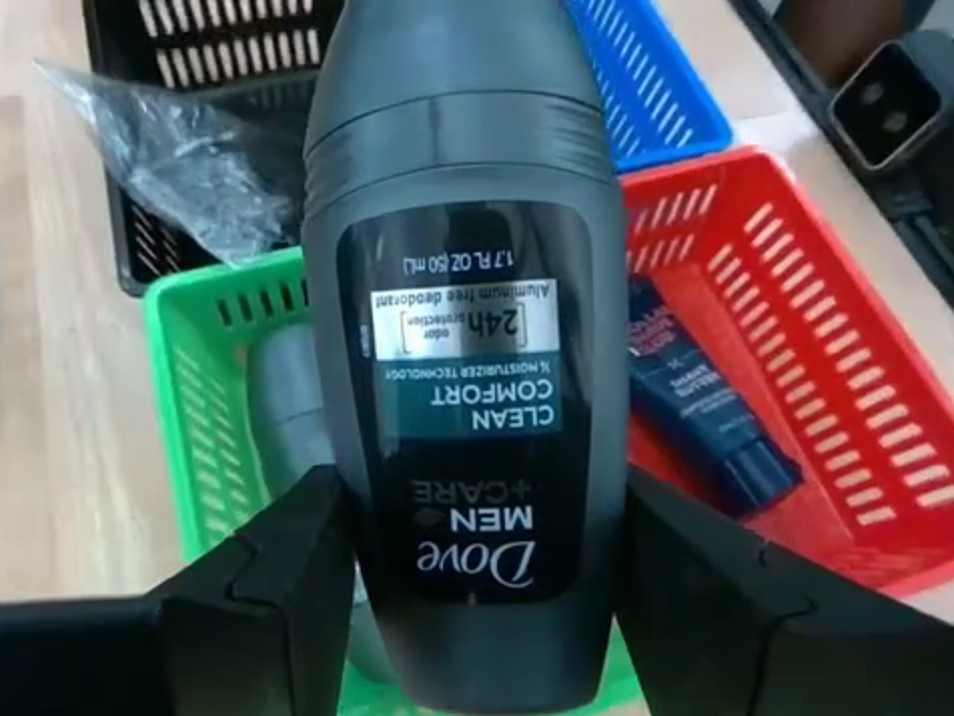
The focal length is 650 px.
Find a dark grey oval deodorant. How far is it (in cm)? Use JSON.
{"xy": [463, 233], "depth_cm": 7.9}
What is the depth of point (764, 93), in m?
0.33
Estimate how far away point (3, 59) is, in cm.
30.9
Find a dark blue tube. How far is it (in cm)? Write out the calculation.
Location: (686, 400)
Edges: (656, 428), (721, 375)
Apparent size = sqrt((721 - 656)^2 + (428 - 375)^2) = 84 px
True size: about 3.0 cm
Distance = focal length * true size / apparent size = 650 * 3.0 / 84 = 23.2 cm
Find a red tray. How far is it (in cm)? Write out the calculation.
Location: (904, 514)
Edges: (647, 173), (934, 584)
Apparent size = sqrt((934 - 647)^2 + (584 - 173)^2) = 501 px
True size: about 14.7 cm
Distance = focal length * true size / apparent size = 650 * 14.7 / 501 = 19.1 cm
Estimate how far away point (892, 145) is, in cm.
28.2
